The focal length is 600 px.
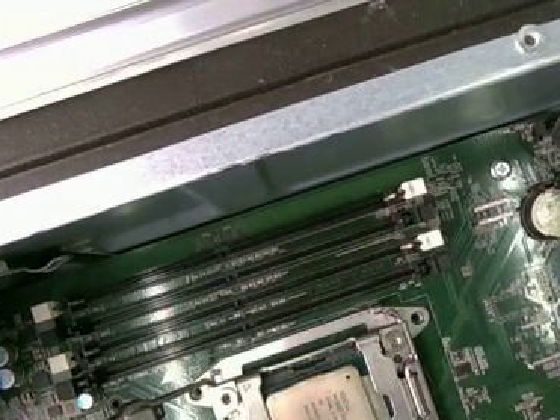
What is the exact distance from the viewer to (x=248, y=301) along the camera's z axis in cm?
24.0

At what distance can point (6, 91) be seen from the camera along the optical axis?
28.1cm

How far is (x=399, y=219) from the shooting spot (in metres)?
0.236

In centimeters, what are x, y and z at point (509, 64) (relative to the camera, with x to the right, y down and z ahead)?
(3.7, -2.4, 9.5)

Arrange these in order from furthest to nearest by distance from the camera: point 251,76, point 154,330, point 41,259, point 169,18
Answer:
point 169,18
point 154,330
point 41,259
point 251,76

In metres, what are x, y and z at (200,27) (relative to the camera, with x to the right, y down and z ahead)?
(-0.036, -0.082, 0.278)

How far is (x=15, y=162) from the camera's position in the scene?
3.80 inches

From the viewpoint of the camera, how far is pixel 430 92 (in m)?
0.095

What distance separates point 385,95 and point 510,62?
21mm

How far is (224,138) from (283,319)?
15.3cm

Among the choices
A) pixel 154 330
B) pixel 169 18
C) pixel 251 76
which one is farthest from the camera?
pixel 169 18

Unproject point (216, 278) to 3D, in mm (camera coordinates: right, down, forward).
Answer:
(-25, 28, 241)

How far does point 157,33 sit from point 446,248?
16.0 cm

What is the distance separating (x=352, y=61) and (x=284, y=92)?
0.012 meters

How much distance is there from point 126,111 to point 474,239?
179 mm

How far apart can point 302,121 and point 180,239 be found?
0.157 meters

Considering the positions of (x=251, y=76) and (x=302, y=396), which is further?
(x=302, y=396)

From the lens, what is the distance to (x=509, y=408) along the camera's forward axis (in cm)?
23.4

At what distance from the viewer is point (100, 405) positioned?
0.242m

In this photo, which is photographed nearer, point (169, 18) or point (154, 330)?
point (154, 330)

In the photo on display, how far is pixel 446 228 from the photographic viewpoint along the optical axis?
9.47 inches

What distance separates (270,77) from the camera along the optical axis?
0.312 ft

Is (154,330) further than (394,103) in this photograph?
Yes
